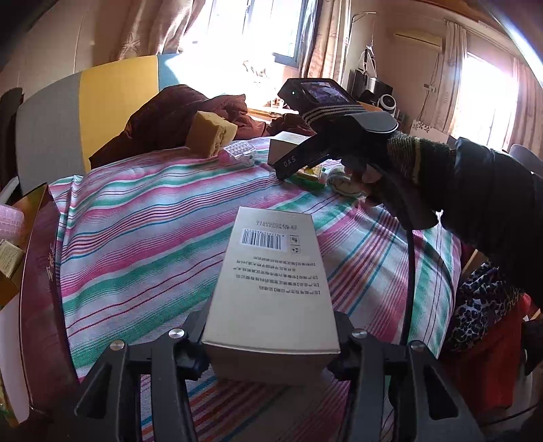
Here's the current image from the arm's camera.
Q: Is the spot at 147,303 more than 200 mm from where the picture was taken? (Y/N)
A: N
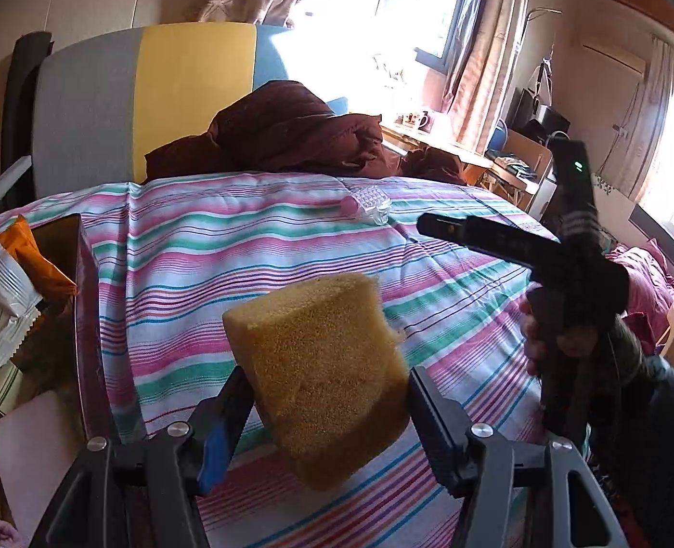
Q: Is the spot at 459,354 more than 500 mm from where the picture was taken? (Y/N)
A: N
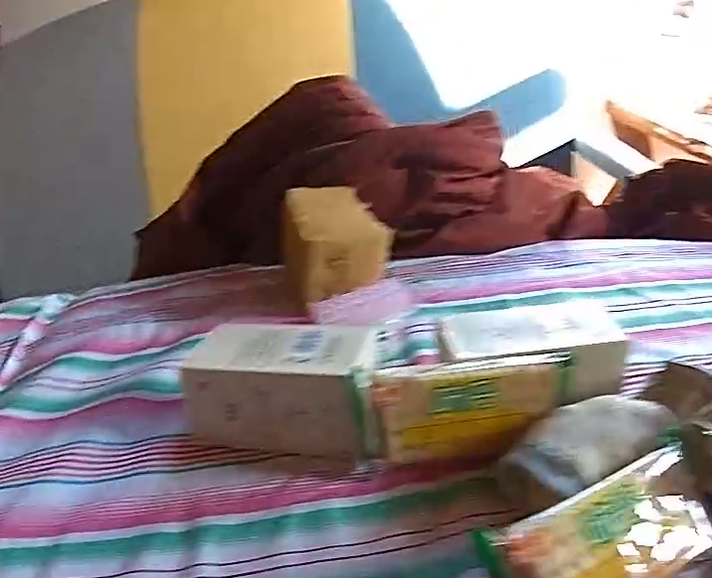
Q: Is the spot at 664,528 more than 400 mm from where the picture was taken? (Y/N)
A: N
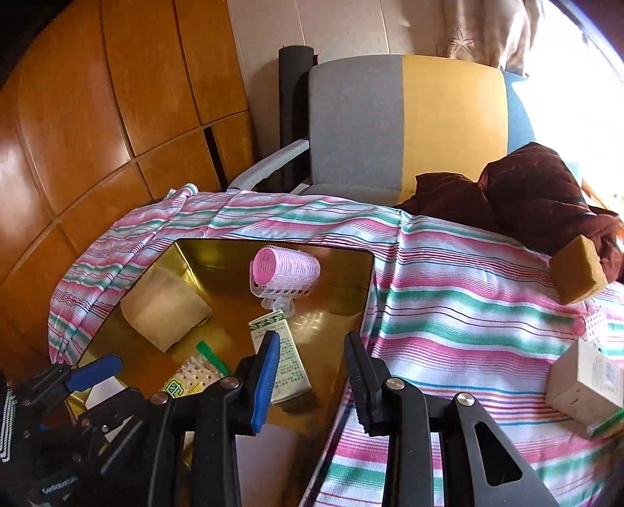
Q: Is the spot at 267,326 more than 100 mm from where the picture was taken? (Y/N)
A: Y
